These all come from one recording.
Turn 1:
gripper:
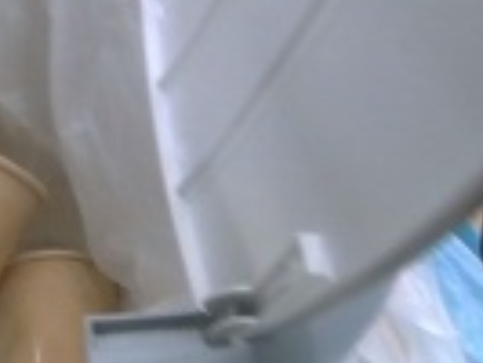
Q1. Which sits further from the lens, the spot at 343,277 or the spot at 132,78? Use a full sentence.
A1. Comparing how far the spot at 132,78 and the spot at 343,277 are from the camera, the farther is the spot at 132,78.

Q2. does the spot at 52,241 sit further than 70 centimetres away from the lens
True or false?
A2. False.

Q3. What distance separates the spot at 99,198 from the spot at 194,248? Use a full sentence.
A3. The vector from the spot at 99,198 to the spot at 194,248 has a length of 11.7 centimetres.

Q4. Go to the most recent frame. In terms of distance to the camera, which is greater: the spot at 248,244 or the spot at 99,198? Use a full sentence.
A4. Checking the spot at 248,244 against the spot at 99,198, the farther from the camera turns out to be the spot at 99,198.

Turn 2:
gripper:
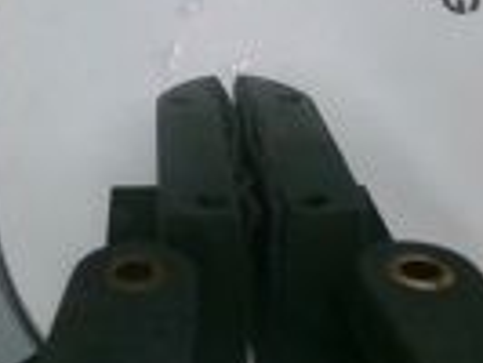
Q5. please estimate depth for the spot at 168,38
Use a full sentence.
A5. Seen from the camera, the spot at 168,38 lies at a depth of 11.7 centimetres.

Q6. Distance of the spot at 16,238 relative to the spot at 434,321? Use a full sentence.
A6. The Euclidean distance from the spot at 434,321 to the spot at 16,238 measures 6.9 centimetres.

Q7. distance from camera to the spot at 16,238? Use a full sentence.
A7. The photo places the spot at 16,238 at a depth of 11.5 centimetres.

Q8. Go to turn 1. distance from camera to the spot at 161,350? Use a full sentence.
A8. From where the picture was taken, the spot at 161,350 is about 14.5 centimetres away.

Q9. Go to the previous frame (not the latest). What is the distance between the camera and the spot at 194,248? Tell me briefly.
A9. The spot at 194,248 is at a depth of 17.7 centimetres.

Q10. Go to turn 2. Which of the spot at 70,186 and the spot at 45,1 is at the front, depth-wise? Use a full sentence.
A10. The spot at 70,186 and the spot at 45,1 differ in depth, and the closer of them is the spot at 70,186.

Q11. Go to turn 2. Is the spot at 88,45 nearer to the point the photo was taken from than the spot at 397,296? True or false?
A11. False.

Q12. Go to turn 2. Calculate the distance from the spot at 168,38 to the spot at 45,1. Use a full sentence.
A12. A string stretched from the spot at 168,38 to the spot at 45,1 would measure 2.9 centimetres.

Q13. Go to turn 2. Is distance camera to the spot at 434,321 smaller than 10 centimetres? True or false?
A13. True.

